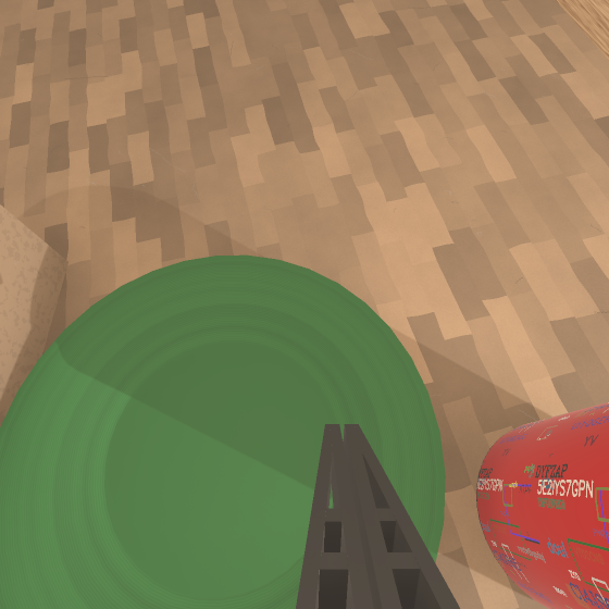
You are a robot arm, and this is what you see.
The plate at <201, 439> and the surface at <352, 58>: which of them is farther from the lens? The surface at <352, 58>
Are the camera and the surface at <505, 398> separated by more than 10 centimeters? Yep
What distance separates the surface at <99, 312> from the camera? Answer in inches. About 7.7 inches
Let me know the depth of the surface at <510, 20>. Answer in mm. About 307 millimeters
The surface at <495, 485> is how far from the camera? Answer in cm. About 15.2 centimeters
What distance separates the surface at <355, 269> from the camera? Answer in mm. About 222 millimeters
